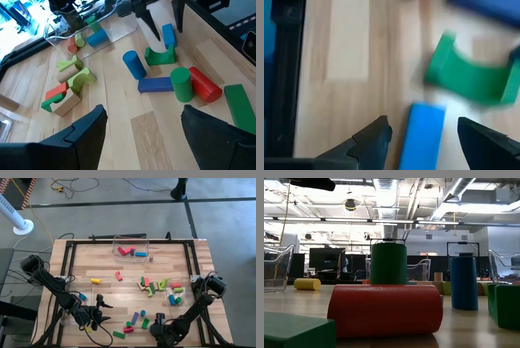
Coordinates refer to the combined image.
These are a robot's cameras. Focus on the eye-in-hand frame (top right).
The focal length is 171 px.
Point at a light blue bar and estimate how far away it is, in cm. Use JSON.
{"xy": [421, 142], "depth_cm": 11.8}
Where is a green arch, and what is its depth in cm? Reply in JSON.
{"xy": [472, 77], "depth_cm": 12.6}
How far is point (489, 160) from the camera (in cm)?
7.2
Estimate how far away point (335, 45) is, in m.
0.14
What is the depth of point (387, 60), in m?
0.14
